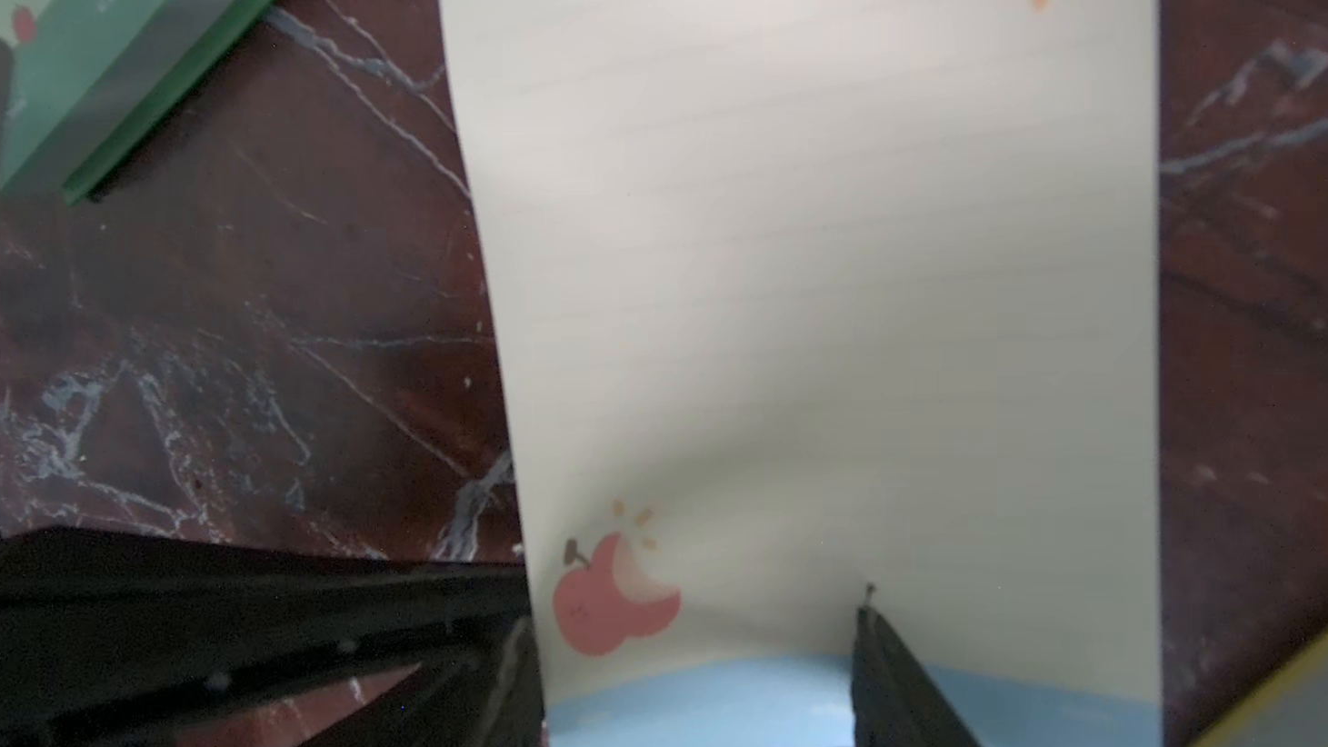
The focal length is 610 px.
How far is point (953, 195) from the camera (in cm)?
7.9
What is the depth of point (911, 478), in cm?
8.8
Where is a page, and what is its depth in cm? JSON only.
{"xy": [806, 94], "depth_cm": 8.1}
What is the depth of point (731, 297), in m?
0.089
